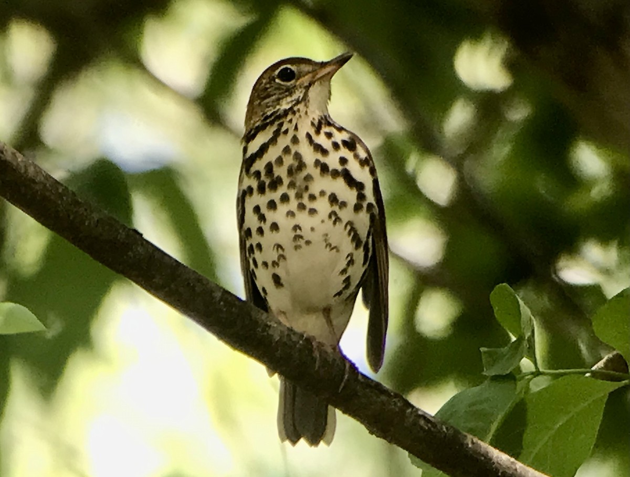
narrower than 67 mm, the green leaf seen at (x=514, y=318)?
yes

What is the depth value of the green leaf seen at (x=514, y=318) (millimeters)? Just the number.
620

